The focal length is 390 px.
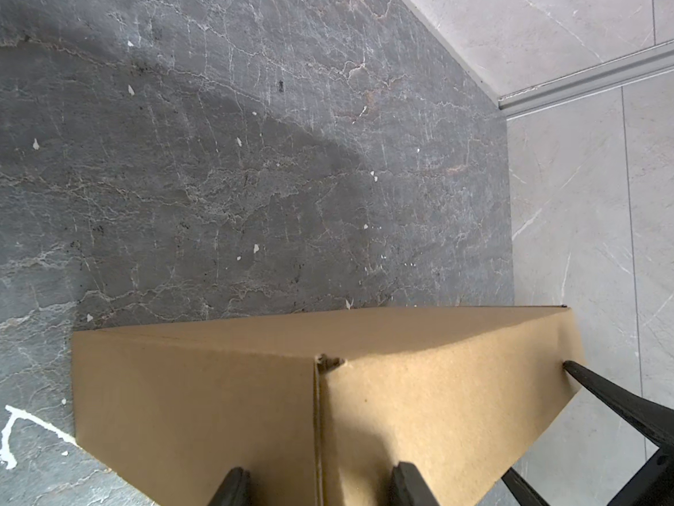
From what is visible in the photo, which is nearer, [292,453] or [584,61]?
[292,453]

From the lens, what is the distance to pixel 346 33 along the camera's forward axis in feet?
1.186

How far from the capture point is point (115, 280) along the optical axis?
190 millimetres

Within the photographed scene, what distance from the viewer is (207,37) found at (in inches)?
9.65

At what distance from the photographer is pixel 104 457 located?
14.8 centimetres

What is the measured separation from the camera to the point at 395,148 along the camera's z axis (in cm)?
41.4

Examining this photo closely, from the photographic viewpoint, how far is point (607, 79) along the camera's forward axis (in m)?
0.684

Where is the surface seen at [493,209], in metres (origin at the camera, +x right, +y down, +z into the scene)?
(0.255, -0.066, 0.651)

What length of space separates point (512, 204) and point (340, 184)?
511 mm

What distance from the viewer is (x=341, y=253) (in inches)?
13.02

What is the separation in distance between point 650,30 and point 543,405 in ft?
2.200

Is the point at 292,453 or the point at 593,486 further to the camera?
the point at 593,486

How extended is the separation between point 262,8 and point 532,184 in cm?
63.9

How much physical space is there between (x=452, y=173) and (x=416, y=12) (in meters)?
0.185

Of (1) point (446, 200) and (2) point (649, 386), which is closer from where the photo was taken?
(1) point (446, 200)

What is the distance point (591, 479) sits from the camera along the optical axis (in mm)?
659

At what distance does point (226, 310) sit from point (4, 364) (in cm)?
11.0

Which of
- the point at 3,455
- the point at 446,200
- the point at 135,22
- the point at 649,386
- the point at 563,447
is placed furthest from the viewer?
the point at 563,447

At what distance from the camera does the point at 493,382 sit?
0.137m

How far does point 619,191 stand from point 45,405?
2.671 feet

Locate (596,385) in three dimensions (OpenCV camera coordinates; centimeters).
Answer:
(14.6, 7.1, 22.1)

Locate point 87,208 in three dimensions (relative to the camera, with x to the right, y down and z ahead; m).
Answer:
(-0.122, -0.020, 0.184)

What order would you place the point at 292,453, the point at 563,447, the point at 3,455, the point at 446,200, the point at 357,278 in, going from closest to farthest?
the point at 292,453, the point at 3,455, the point at 357,278, the point at 446,200, the point at 563,447
